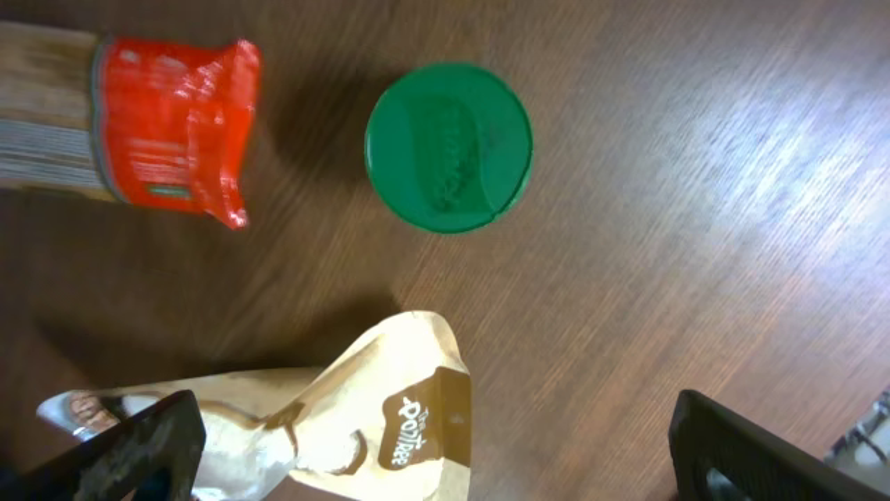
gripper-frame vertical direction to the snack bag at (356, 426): Down.
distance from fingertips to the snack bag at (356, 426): 157 mm.
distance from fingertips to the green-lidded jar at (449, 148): 108 mm.
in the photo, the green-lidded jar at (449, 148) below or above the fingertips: Above.
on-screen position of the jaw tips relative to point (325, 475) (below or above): Above.
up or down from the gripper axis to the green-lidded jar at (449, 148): Up.
